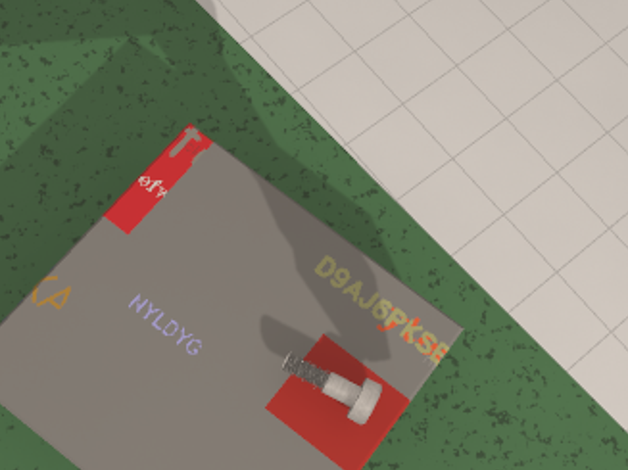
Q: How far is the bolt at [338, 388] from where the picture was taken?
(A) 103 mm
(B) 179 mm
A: (B) 179 mm
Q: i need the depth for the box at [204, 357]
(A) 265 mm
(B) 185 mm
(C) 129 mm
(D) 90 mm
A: (B) 185 mm
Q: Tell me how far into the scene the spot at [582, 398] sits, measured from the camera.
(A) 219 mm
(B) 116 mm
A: (A) 219 mm
